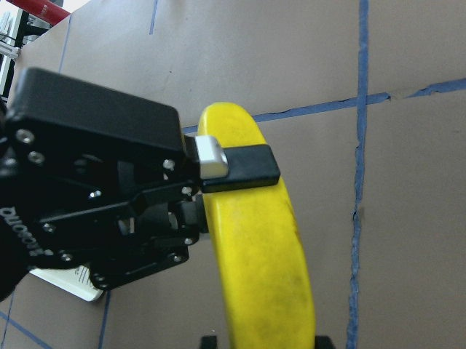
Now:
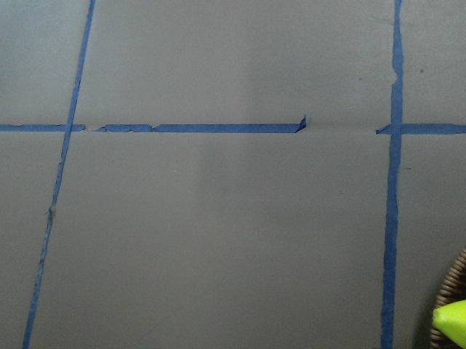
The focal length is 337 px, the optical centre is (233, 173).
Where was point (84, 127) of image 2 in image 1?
[389, 95]
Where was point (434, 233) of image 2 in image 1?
out of view
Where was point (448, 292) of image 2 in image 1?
out of view
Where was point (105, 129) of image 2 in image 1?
[428, 92]
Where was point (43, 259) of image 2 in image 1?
[355, 275]
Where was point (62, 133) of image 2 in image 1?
[354, 108]
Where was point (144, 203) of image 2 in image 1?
out of view
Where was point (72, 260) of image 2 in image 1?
[409, 276]
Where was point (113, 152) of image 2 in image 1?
[452, 119]
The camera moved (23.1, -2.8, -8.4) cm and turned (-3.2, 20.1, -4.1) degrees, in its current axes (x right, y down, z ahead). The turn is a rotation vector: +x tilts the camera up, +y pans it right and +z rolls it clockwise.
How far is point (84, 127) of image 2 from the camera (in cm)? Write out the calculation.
Same point in image 1: (389, 95)
Lens distortion: small
With the camera's turn undone = (389, 95) rotated by (3.2, -20.1, 4.1) degrees = (267, 89)
Disparity in x = 267 − 84 = 183 px
Pixels from centre = 267 − 233 = 34 px
Depth = (focal length × move right − pixels from centre × move ahead) / disparity = (337 × 23.1 − 34 × (-8.4)) / 183 = (7784.7 − (-285.6)) / 183 = 8070.3 / 183 = 44.1 cm
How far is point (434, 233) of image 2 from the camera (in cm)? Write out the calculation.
Same point in image 1: out of view, so can't triangulate
Depth ≈ 29.2 cm
